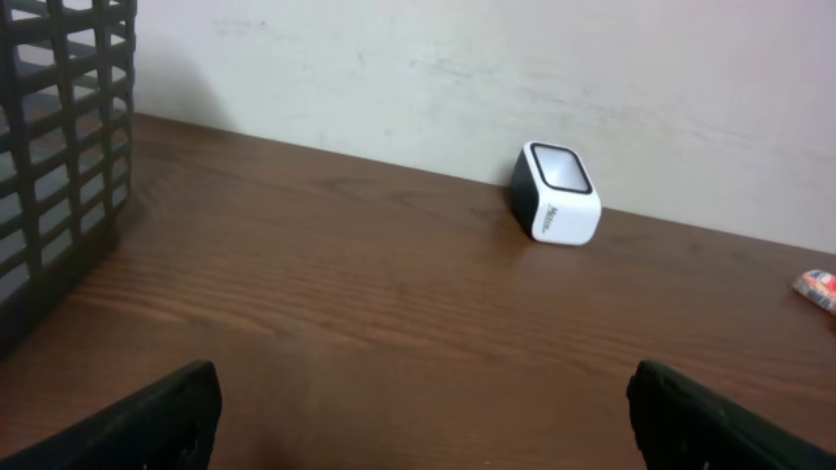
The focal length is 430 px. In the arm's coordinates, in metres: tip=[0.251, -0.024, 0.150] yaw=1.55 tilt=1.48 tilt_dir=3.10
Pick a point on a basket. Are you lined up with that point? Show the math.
Basket: pixel (68, 43)
Where the gripper would land if lowered straight down: below the image
Error right in the image: about -0.197 m
Error up in the image: about 0.182 m
Image right, in the arm's axes = (cos(yaw), sin(yaw)) = (cos(1.55), sin(1.55)) = (0.021, 1.000)
Image up, in the arm's axes = (-sin(yaw), cos(yaw)) = (-1.000, 0.021)
Move = error right * image right + error up * image up = -0.197 * (0.021, 1.000) + 0.182 * (-1.000, 0.021) = (-0.186, -0.193) m
Goal = tip + move = (0.251, -0.024) + (-0.186, -0.193) = (0.065, -0.217) m
Distance to move = sqrt((-0.186)^2 + (-0.193)^2) = 0.268 m
Lined up (within 0.02 m)? 0.268 >= 0.02, so no
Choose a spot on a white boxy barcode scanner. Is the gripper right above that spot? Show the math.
White boxy barcode scanner: pixel (555, 203)
Where the gripper would land if lowered straight down: below the image
Error right in the image: about 0.182 m
Error up in the image: about 0.369 m
Image right, in the arm's axes = (cos(yaw), sin(yaw)) = (cos(1.55), sin(1.55)) = (0.021, 1.000)
Image up, in the arm's axes = (-sin(yaw), cos(yaw)) = (-1.000, 0.021)
Move = error right * image right + error up * image up = 0.182 * (0.021, 1.000) + 0.369 * (-1.000, 0.021) = (-0.365, 0.190) m
Goal = tip + move = (0.251, -0.024) + (-0.365, 0.190) = (-0.114, 0.166) m
Distance to move = sqrt((-0.365)^2 + 0.190^2) = 0.411 m
Lined up (within 0.02 m)? 0.411 >= 0.02, so no
